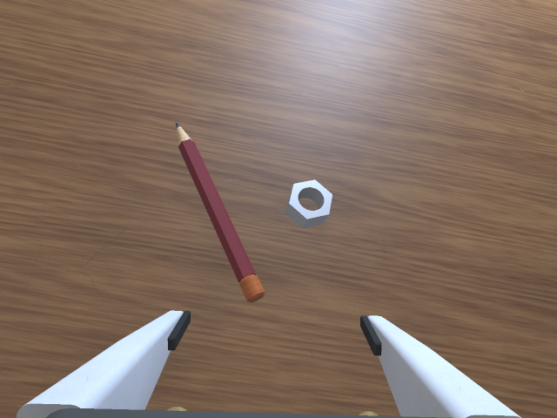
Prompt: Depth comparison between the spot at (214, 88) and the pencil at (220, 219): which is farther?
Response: spot at (214, 88)

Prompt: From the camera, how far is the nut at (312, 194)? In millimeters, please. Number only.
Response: 200

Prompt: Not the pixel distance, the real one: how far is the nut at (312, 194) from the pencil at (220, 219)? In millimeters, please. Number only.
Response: 47

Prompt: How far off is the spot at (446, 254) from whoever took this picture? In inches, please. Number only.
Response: 7.9

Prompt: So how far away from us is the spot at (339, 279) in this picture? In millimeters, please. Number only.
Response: 186

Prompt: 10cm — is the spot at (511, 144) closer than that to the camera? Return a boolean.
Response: False

